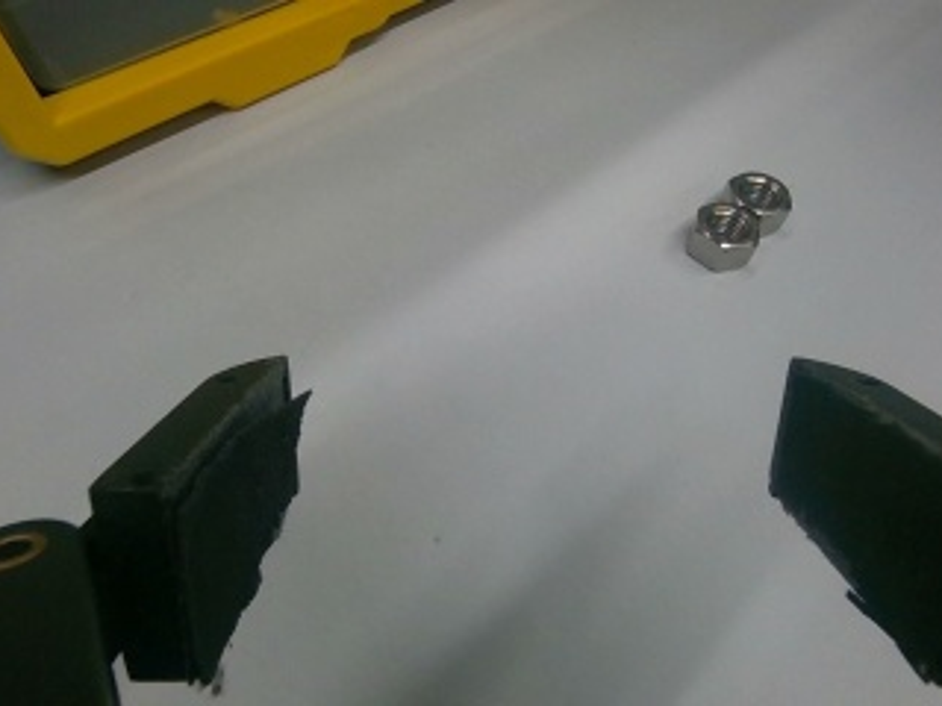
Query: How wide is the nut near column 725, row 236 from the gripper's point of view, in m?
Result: 0.023m.
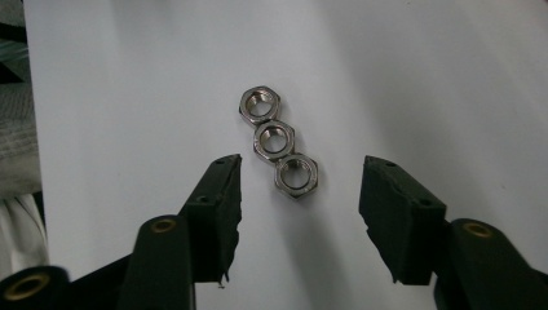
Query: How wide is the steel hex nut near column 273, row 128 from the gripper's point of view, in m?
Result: 0.021m.
